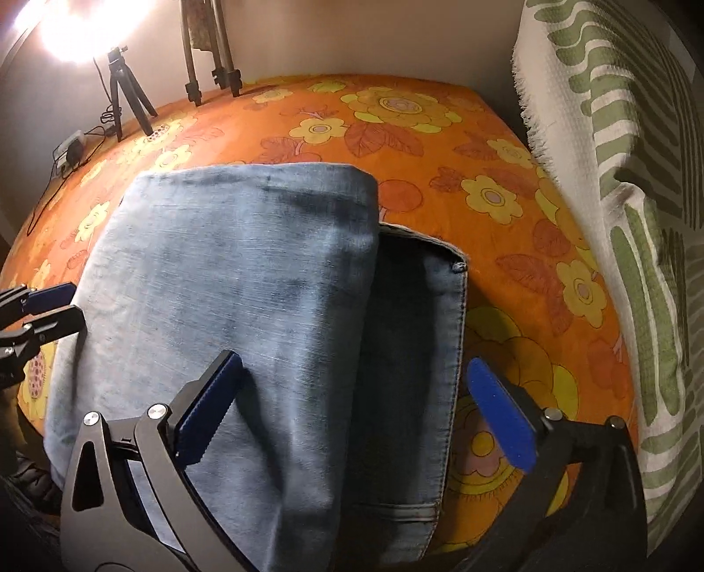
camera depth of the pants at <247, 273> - 0.129 m
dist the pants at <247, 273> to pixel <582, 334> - 0.253 m
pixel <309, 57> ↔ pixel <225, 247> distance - 0.485 m
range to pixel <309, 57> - 0.387 m
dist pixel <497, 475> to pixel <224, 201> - 0.237 m
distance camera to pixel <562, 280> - 0.187 m
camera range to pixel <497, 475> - 0.117 m
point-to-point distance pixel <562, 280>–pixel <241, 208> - 0.256 m
